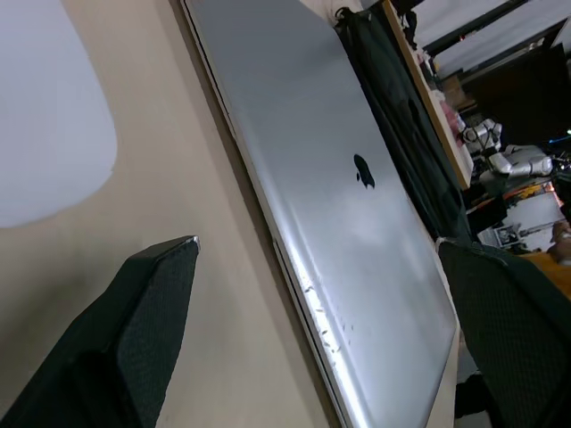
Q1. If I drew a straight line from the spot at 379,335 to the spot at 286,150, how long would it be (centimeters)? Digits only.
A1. 10.6

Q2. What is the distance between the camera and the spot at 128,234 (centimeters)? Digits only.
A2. 10.5

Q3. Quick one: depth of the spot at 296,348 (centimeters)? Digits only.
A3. 14.7

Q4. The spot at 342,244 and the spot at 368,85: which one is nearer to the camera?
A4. spot at 342,244

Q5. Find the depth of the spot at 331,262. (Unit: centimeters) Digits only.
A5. 16.6

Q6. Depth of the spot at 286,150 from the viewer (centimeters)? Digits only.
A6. 17.6

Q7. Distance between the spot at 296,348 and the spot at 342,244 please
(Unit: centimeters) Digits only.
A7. 5.9

